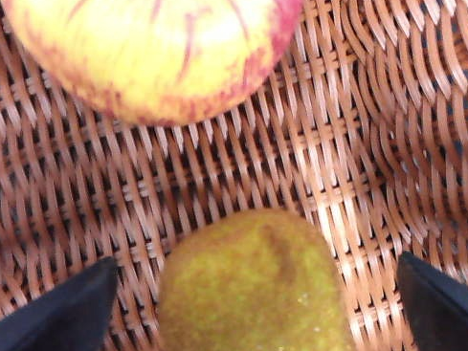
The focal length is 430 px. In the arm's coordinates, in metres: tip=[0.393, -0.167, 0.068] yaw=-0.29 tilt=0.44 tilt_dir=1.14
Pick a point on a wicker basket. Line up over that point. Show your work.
Wicker basket: pixel (401, 127)
Going straight down, the gripper lands at: (262, 266)
Offset right in the image ≈ 0.047 m
Offset up in the image ≈ 0.042 m
Image right, in the arm's axes = (cos(yaw), sin(yaw)) = (cos(-0.29), sin(-0.29)) = (0.958, -0.286)
Image up, in the arm's axes = (-sin(yaw), cos(yaw)) = (0.286, 0.958)
Move = offset right × image right + offset up × image up = 0.047 × (0.958, -0.286) + 0.042 × (0.286, 0.958) = (0.057, 0.027) m
Goal = tip + move = (0.393, -0.167) + (0.057, 0.027) = (0.450, -0.140) m
Length of the move = √(0.057² + 0.027²) = 0.063 m
Lined up already (within 0.02 m)? 0.063 ≥ 0.02, so no
